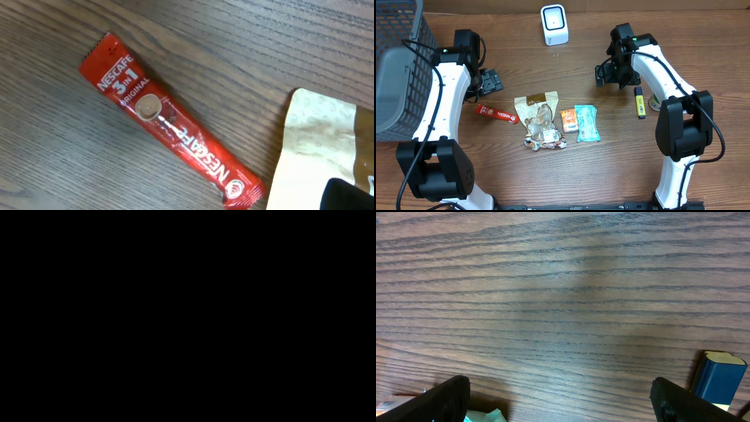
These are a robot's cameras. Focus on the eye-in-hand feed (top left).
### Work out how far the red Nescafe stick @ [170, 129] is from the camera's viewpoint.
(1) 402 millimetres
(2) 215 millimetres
2

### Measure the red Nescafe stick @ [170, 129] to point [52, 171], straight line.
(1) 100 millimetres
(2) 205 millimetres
1

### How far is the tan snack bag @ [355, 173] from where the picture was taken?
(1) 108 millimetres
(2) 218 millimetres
2

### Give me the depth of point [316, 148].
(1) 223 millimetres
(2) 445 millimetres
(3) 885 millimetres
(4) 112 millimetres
1

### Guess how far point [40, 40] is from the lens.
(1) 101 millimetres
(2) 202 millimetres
2

